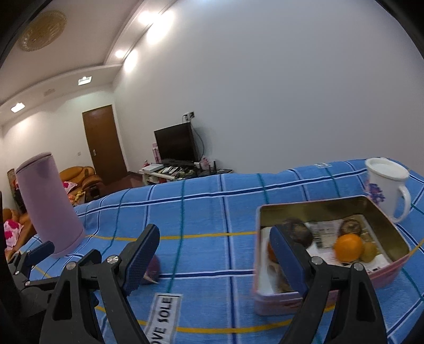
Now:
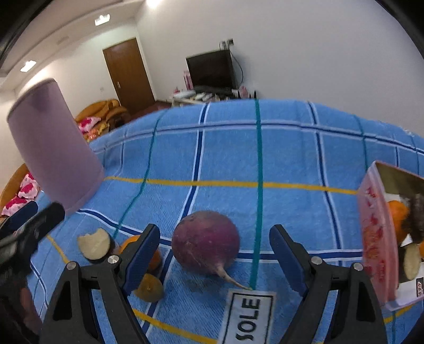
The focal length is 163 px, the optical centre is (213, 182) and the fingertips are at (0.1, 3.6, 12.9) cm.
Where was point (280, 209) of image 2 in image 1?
[192, 249]
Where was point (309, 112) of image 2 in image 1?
[218, 183]
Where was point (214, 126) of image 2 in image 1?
[155, 201]
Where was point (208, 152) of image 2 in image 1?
[152, 218]
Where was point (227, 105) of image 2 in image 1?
[165, 186]
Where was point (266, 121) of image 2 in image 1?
[187, 195]
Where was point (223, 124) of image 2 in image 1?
[161, 200]
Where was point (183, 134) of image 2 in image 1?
[137, 207]
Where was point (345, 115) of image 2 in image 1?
[248, 177]
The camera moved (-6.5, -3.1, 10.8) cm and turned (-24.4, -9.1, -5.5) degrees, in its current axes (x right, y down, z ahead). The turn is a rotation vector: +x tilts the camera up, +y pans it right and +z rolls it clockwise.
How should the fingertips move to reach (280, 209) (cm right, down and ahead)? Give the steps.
Same point in image 1: (192, 249)
Lens distortion: too large to triangulate
Estimated depth ≈ 15.1 cm
Right of the camera ≈ 6.6 cm
Down from the camera ≈ 2.7 cm
From the fingertips = (right, down, depth) − fingertips = (6.6, 2.7, 15.1) − (0.1, 3.6, 12.9) = (6.5, -0.9, 2.2) cm
If I closed now, would that point be between the fingertips? no
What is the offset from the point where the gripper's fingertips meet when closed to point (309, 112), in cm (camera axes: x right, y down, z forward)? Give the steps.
Same point in image 1: (218, 183)
Lens distortion: too large to triangulate
Estimated depth ≈ 17.8 cm
Right of the camera ≈ 13.0 cm
Down from the camera ≈ -9.5 cm
From the fingertips = (right, down, depth) − fingertips = (13.0, -9.5, 17.8) − (0.1, 3.6, 12.9) = (12.9, -13.1, 4.9) cm
If I closed now, would that point be between the fingertips? no
